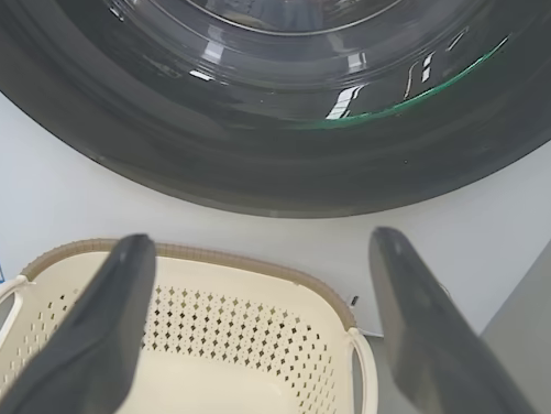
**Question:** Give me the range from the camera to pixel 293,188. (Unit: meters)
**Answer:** 0.395 m

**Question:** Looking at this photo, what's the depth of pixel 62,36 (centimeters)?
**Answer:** 33.2 cm

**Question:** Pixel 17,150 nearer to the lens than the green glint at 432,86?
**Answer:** No

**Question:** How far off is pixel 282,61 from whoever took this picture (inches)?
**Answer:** 15.0 in

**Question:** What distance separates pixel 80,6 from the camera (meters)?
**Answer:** 0.332 m

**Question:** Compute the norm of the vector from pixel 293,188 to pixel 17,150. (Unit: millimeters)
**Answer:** 221 mm

